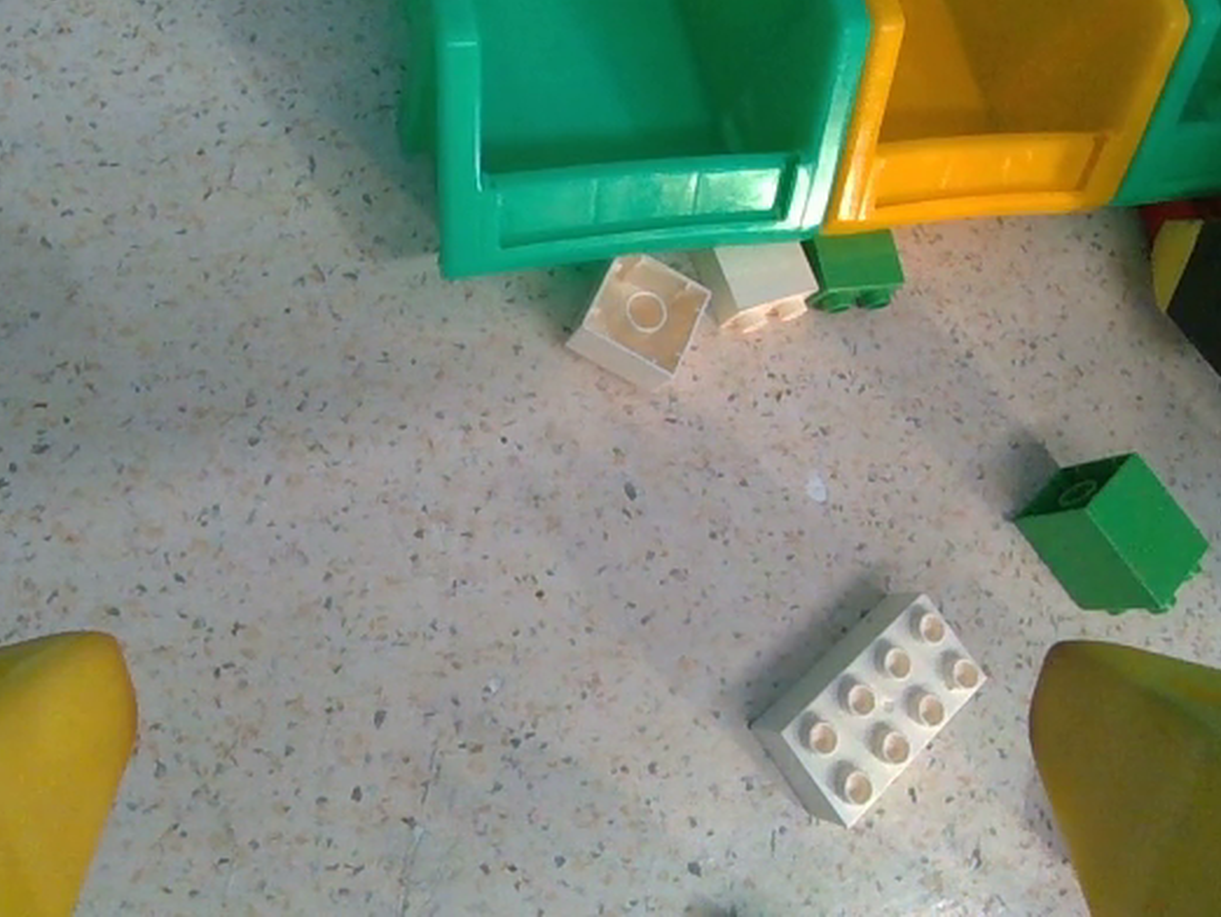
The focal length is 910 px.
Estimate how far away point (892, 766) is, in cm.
25.1
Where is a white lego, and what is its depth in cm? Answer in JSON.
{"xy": [864, 712], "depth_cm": 25.4}
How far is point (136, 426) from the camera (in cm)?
24.4
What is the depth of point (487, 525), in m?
0.262
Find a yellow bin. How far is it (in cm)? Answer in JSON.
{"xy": [1030, 17], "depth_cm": 33.1}
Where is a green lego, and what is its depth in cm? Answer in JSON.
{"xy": [1105, 525], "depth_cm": 28.2}
